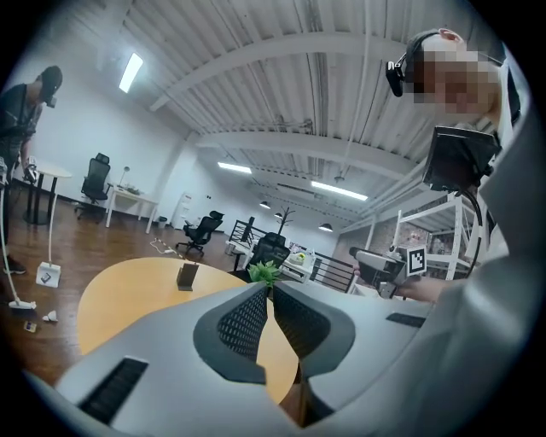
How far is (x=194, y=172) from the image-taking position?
395.5 centimetres

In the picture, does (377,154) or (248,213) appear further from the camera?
(248,213)

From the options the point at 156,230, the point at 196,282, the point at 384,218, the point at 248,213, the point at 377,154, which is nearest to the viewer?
the point at 196,282

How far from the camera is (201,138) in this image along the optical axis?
326.1cm

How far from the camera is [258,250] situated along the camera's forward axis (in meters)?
1.899

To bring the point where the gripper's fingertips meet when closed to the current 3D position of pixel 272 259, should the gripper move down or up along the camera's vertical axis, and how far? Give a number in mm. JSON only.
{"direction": "down", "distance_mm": 584}

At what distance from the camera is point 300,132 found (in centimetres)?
219.8

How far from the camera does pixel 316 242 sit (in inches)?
207.19

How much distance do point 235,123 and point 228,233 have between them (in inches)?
175.07

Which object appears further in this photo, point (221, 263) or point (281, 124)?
point (221, 263)

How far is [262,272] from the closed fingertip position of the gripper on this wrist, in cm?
62.0

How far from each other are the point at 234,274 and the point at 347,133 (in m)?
2.792

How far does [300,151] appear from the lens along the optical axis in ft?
7.325

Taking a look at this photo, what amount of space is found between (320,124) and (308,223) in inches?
165.46

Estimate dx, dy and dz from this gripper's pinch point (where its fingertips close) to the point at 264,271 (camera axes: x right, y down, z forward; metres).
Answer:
(-0.041, 0.255, 0.559)

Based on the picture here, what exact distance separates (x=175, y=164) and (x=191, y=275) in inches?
150.57

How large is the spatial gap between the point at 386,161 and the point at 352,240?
394.1 cm

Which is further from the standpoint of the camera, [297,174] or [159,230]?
[297,174]

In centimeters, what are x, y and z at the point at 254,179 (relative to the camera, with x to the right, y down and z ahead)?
(-69.0, -153.7, 533.8)

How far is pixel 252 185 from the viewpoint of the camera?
18.562 ft

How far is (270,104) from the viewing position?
1741 mm

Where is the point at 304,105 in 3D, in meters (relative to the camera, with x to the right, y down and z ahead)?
(0.517, -1.671, 1.560)

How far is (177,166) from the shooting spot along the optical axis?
314.1 centimetres

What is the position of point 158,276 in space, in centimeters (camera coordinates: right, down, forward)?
(-63.8, 34.4, 55.1)

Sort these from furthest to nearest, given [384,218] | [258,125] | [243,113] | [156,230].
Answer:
[384,218] > [156,230] > [258,125] > [243,113]

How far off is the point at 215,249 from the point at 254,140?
3.077 meters

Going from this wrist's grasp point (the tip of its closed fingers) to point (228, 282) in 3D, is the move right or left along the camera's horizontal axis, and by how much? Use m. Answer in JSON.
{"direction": "left", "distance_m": 0.326}
